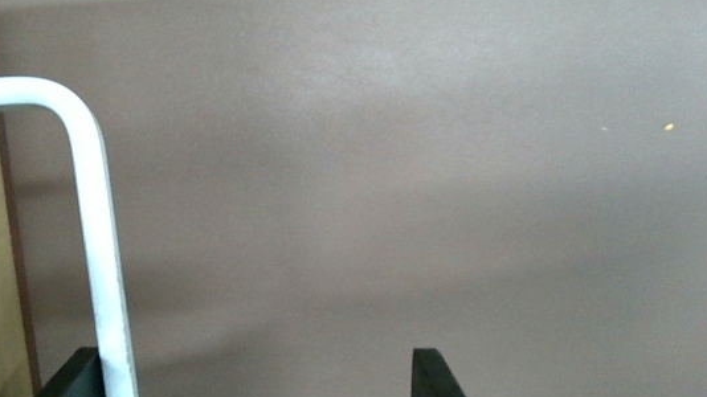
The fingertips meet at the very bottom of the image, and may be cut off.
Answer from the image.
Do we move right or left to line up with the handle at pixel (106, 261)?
Left.
